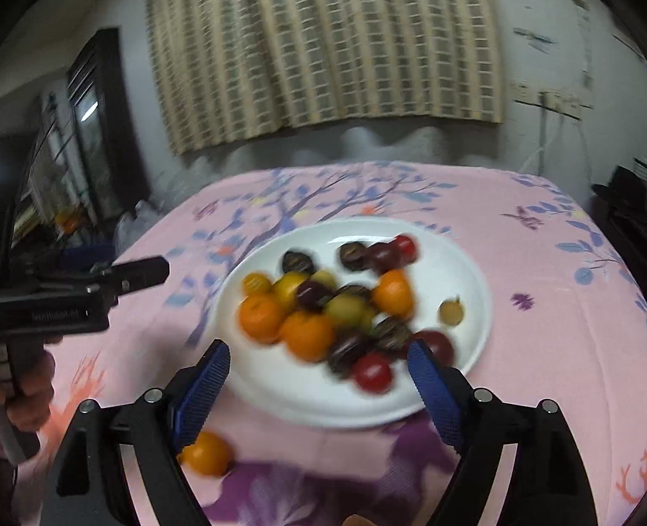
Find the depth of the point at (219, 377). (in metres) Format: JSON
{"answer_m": 0.098}
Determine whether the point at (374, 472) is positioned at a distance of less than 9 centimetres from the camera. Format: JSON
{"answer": false}
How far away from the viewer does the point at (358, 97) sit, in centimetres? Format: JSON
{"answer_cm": 78.6}
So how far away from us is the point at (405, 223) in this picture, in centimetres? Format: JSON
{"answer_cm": 30.2}
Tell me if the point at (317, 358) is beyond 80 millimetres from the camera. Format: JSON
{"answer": true}
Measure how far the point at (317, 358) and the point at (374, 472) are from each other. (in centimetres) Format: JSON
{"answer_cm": 9.7}
